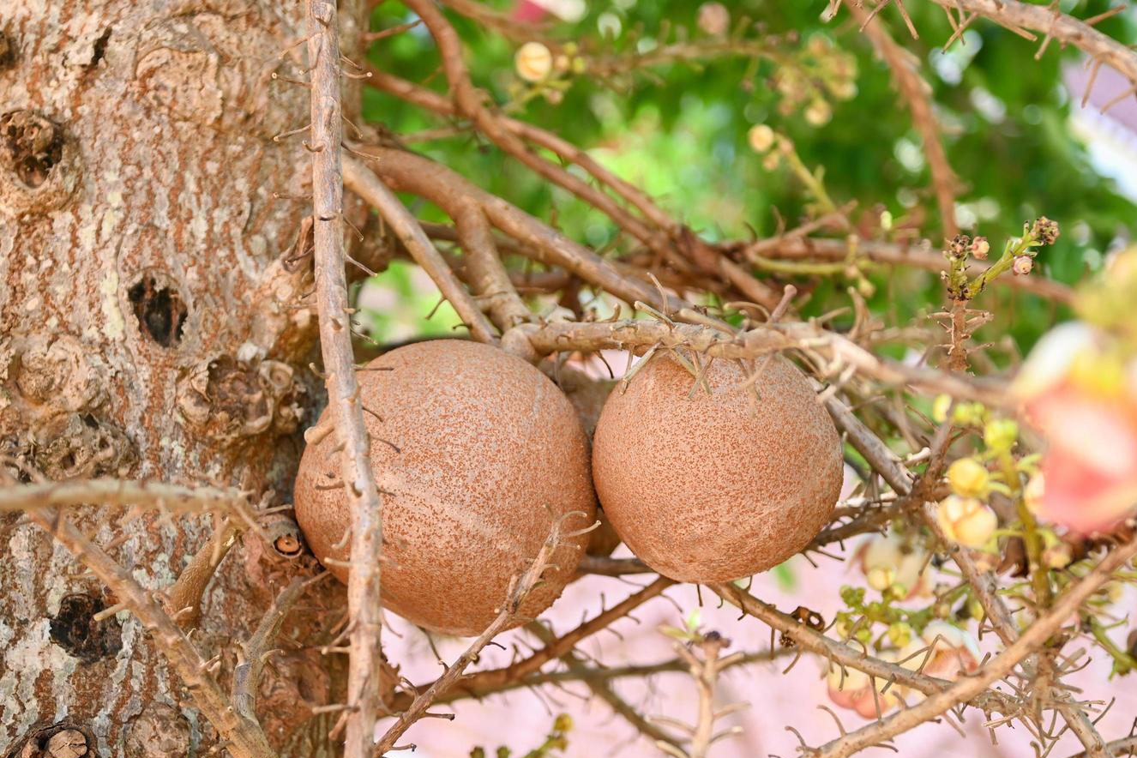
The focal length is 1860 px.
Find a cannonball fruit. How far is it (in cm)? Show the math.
Position in the image: (457, 482)
Edges: (446, 632), (467, 343)
Apparent size = √((467 - 446)² + (632 - 343)²) = 290 px
Physical size ≈ 17.6 cm
Distance = focal length · physical size / apparent size = 1860 · 17.6 / 290 = 112.9 cm
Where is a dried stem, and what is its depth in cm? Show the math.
Position in the image: (755, 348)
Edges: (518, 328), (1000, 388)
Apparent size = √((1000 - 518)² + (388 - 328)²) = 486 px
Physical size ≈ 25.5 cm
Distance = focal length · physical size / apparent size = 1860 · 25.5 / 486 = 97.6 cm
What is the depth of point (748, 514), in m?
1.113
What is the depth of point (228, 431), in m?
1.223
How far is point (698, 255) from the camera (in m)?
1.517
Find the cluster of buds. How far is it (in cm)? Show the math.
Position in the image: (983, 250)
Edges: (940, 279), (1059, 229)
Apparent size = √((1059 - 940)² + (279 - 229)²) = 129 px
Physical size ≈ 7.7 cm
Distance = focal length · physical size / apparent size = 1860 · 7.7 / 129 = 111.0 cm
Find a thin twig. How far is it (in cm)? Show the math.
Position in the image: (418, 246)
Edges: (347, 158), (496, 343)
Apparent size = √((496 - 347)² + (343 - 158)²) = 238 px
Physical size ≈ 16.1 cm
Distance = focal length · physical size / apparent size = 1860 · 16.1 / 238 = 125.8 cm
